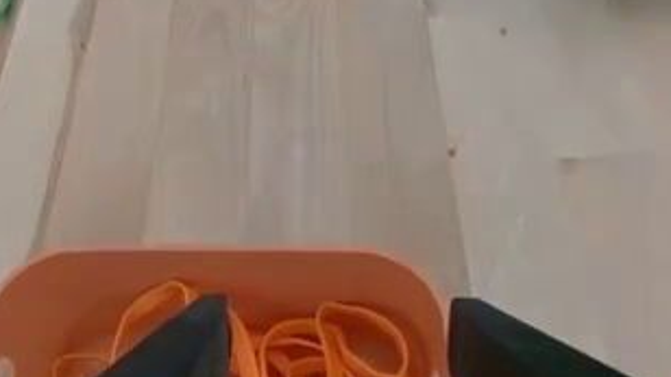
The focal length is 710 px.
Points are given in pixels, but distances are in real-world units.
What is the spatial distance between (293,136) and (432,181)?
0.070 m

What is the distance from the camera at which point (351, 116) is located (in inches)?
13.69

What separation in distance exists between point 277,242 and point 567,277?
12.0 centimetres

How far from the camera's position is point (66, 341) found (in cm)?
26.2

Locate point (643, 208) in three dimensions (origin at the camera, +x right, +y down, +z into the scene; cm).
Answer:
(12.9, 0.9, 31.1)

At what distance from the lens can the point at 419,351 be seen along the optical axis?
0.771 feet

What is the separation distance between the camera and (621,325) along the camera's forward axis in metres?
0.280

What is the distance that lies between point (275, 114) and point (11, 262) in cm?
14.2

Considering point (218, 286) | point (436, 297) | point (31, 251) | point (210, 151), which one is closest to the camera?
point (436, 297)

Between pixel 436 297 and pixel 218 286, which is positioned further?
pixel 218 286

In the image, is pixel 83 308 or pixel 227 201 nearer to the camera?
pixel 83 308

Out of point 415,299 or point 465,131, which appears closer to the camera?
point 415,299

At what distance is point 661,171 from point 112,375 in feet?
0.978

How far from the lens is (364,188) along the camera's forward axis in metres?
0.322

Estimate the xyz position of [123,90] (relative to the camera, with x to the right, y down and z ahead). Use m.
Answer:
(-0.112, -0.051, 0.365)

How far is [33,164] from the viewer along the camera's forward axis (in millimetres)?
339

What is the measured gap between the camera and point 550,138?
334 millimetres

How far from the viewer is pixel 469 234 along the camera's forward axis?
12.07 inches

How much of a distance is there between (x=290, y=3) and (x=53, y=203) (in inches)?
6.74

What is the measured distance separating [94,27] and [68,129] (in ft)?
0.247

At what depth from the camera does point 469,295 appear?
0.952 feet

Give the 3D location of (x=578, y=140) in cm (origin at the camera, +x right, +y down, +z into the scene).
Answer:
(10.9, -2.2, 33.3)

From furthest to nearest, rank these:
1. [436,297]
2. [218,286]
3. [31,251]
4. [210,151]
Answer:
[210,151] > [31,251] > [218,286] > [436,297]
